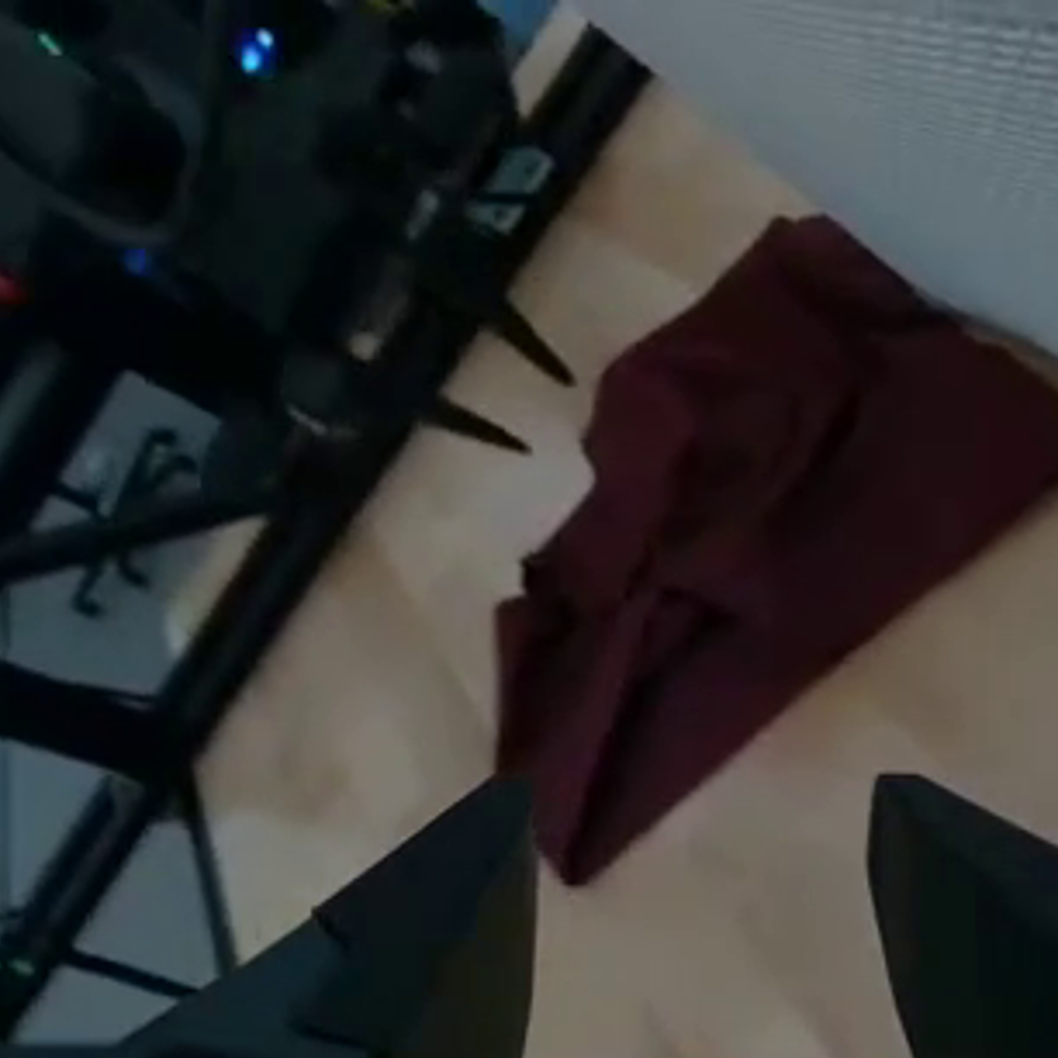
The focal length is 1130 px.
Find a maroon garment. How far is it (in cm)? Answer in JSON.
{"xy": [831, 444], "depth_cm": 39.9}
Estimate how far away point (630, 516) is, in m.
0.457
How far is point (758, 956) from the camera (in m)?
0.362
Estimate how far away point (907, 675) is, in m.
0.358
